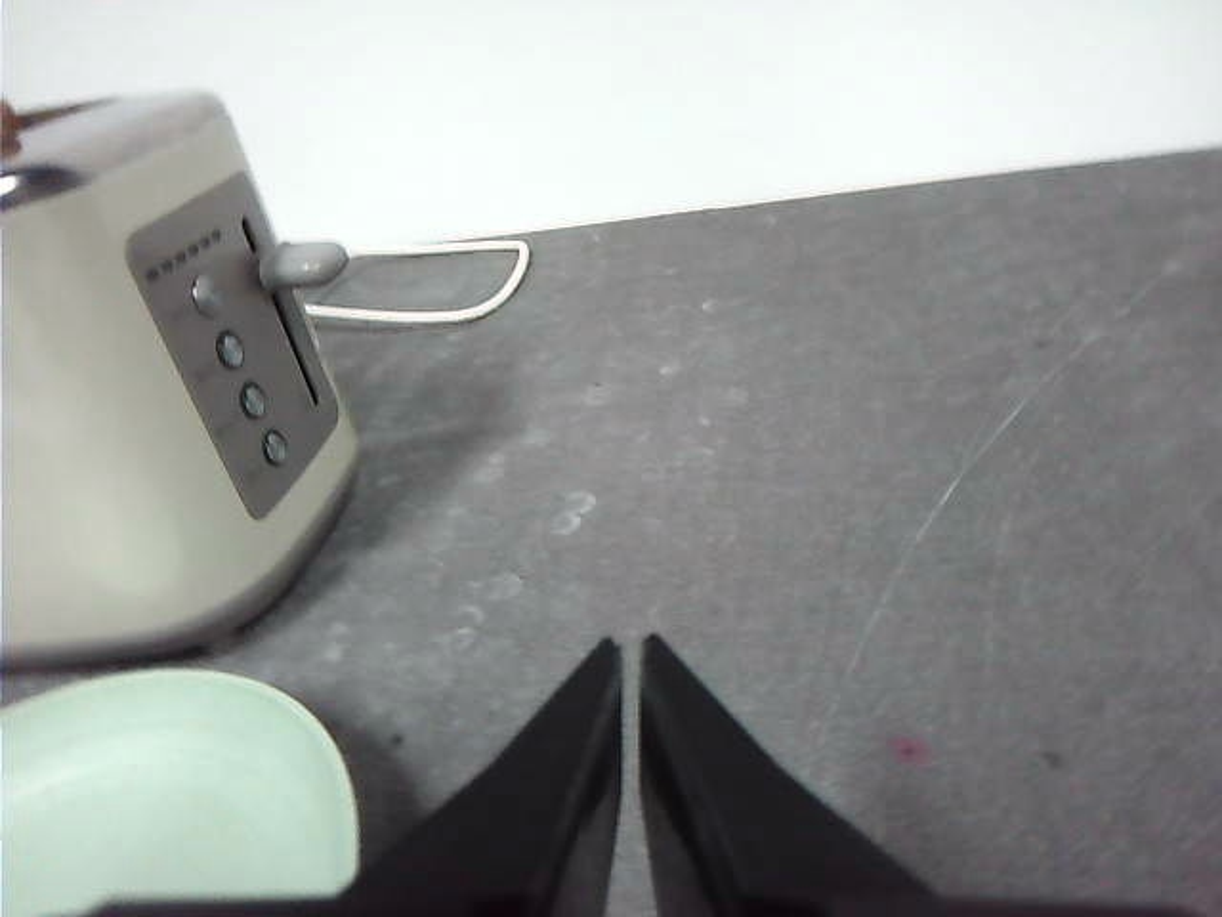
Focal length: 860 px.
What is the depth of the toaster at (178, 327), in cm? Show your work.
Actual size ≈ 20.4 cm
Edges: (178, 94), (178, 648)
Size in the image = 648 - 94 = 554 px
Depth = focal length × actual size / size in the image = 860 × 20.4 / 554 = 31.7 cm
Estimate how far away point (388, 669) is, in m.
0.32
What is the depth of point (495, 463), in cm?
42.5
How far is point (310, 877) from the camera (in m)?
0.24
